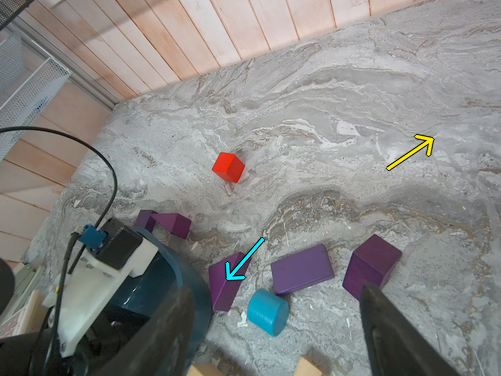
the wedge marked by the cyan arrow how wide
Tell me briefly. Something like 0.037 metres.
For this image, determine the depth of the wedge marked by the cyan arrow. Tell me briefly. Maybe 0.254 metres.
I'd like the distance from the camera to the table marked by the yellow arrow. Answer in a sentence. It's 0.259 metres away.
